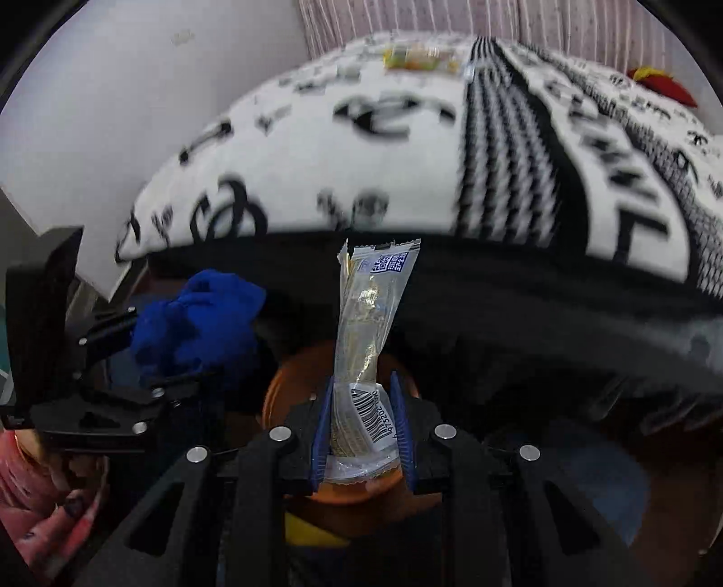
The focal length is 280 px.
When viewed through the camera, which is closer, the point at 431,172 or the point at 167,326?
the point at 167,326

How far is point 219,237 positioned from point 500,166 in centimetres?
25.4

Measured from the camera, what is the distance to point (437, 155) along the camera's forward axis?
17.6cm

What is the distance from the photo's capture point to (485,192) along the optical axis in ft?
0.539

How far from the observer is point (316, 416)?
8.7 centimetres

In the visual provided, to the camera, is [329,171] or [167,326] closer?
[167,326]

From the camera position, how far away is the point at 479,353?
0.955 feet

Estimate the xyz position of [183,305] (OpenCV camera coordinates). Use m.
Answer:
(-0.117, -0.005, 0.153)

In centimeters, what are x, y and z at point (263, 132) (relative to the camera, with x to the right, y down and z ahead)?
(-10.6, -19.2, 23.5)

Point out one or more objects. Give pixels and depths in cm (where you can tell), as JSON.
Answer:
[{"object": "clear snack wrapper", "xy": [368, 342]}, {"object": "orange bin", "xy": [280, 388]}, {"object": "bed", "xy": [316, 149], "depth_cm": 20.8}]

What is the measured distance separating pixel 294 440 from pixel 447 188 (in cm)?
17.7

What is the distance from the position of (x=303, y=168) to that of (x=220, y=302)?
0.428 ft

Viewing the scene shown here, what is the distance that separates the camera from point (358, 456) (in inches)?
4.14

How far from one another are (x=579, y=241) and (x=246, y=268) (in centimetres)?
30.7

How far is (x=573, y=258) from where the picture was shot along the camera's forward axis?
0.151 metres

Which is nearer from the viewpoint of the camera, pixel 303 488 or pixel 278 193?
pixel 303 488

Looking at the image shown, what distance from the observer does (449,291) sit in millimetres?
228

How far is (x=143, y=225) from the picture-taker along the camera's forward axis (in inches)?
11.69
